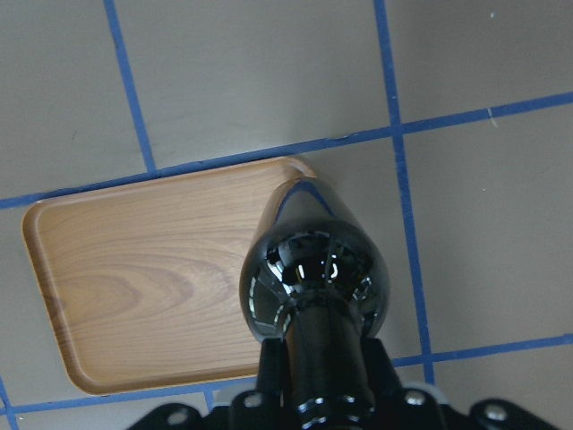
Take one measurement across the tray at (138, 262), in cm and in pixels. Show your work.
Physical size: about 22.8 cm
Edge pixels: (163, 178), (200, 382)
Size in pixels = sqrt((200 - 163)^2 + (382 - 178)^2) = 207 px
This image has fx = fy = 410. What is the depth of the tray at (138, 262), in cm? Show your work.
Depth = focal length * physical size / size in pixels = 410 * 22.8 / 207 = 45.2 cm
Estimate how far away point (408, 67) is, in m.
0.381
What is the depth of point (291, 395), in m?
0.122
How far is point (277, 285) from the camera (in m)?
0.183
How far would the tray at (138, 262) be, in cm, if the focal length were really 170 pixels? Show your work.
Depth = focal length * physical size / size in pixels = 170 * 22.8 / 207 = 18.7 cm
